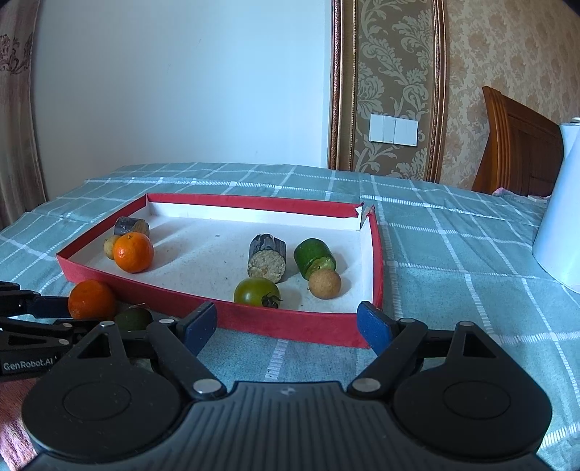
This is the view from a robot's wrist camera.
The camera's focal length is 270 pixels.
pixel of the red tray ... 290,326
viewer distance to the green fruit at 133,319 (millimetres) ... 162
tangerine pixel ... 133,252
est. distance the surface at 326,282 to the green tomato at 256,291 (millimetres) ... 58
